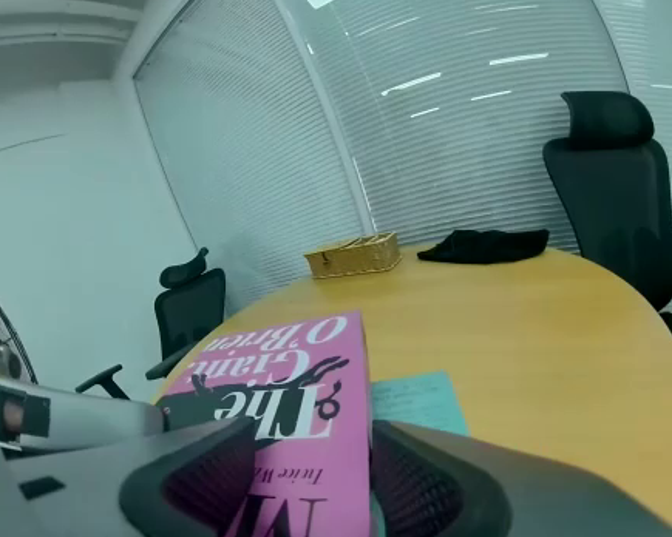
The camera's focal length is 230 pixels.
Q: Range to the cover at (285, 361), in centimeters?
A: 12.4 centimeters.
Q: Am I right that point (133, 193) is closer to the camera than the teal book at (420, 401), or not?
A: No.
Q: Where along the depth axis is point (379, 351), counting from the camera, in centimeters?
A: 32.8 centimeters.
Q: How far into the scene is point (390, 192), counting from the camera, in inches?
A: 32.6 inches.
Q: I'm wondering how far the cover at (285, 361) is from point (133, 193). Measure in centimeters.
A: 154.0 centimeters.
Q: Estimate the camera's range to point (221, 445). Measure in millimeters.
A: 61 millimeters.
